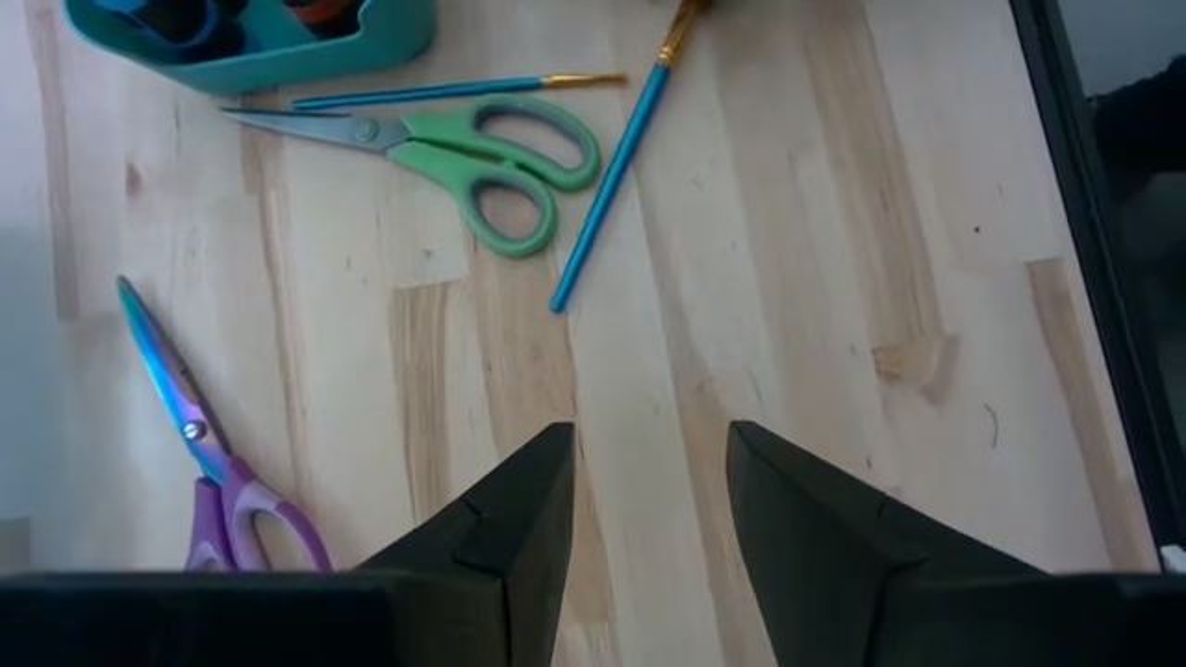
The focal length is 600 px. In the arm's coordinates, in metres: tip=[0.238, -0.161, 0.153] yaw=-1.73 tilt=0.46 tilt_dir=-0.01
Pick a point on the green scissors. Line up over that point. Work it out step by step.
Green scissors: pixel (434, 141)
Spot straight below the gripper: (649, 417)
Offset right in the image ≈ -0.103 m
Offset up in the image ≈ 0.134 m
Image right, in the arm's axes = (cos(yaw), sin(yaw)) = (cos(-1.73), sin(-1.73)) = (-0.159, -0.987)
Image up, in the arm's axes = (-sin(yaw), cos(yaw)) = (0.987, -0.159)
Move = offset right × image right + offset up × image up = -0.103 × (-0.159, -0.987) + 0.134 × (0.987, -0.159) = (0.149, 0.080) m
Target = tip + move = (0.238, -0.161) + (0.149, 0.080) = (0.387, -0.081) m
Distance to move = √(0.149² + 0.080²) = 0.169 m
Lined up to begin with (within 0.02 m)? 0.169 ≥ 0.02, so no
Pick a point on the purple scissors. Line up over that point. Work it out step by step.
Purple scissors: pixel (232, 493)
Spot straight below the gripper: (649, 417)
Offset right in the image ≈ -0.196 m
Offset up in the image ≈ -0.035 m
Image right, in the arm's axes = (cos(yaw), sin(yaw)) = (cos(-1.73), sin(-1.73)) = (-0.159, -0.987)
Image up, in the arm's axes = (-sin(yaw), cos(yaw)) = (0.987, -0.159)
Move = offset right × image right + offset up × image up = -0.196 × (-0.159, -0.987) + (-0.035) × (0.987, -0.159) = (-0.003, 0.199) m
Target = tip + move = (0.238, -0.161) + (-0.003, 0.199) = (0.235, 0.038) m
Distance to move = √((-0.003)² + 0.199²) = 0.199 m
Lined up to begin with (within 0.02 m)? 0.199 ≥ 0.02, so no
